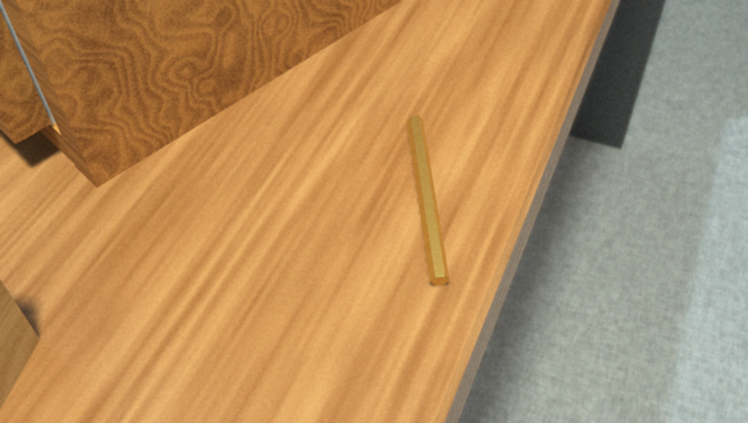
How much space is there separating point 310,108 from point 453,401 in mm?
111

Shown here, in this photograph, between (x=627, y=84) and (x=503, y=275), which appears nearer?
(x=503, y=275)

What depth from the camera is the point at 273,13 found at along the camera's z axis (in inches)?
9.91

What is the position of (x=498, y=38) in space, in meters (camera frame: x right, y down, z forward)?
(0.044, -0.061, 0.280)

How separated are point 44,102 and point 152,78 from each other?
3.3cm

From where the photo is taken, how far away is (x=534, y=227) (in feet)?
3.681

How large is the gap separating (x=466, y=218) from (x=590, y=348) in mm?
822

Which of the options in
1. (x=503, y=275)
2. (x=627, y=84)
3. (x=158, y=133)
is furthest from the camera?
(x=627, y=84)

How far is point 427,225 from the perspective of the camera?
0.718 feet

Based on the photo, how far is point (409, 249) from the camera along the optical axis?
0.219 metres

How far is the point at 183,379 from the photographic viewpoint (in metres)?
0.195

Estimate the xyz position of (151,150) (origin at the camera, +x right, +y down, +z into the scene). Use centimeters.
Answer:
(-6.9, -1.9, 24.5)

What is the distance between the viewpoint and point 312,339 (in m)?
0.201

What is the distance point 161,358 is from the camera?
0.199 metres

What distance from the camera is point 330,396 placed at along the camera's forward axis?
191mm

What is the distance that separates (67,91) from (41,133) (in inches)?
1.95

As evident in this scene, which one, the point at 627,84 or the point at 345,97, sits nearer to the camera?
the point at 345,97

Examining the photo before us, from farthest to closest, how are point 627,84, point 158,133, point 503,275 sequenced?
point 627,84
point 158,133
point 503,275

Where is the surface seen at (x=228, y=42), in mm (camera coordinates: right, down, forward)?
(-45, -52, 244)

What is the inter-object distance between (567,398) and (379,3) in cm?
76.1

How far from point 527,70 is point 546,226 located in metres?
0.879

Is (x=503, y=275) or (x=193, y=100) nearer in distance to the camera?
(x=503, y=275)

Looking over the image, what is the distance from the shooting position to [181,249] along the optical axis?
221 mm
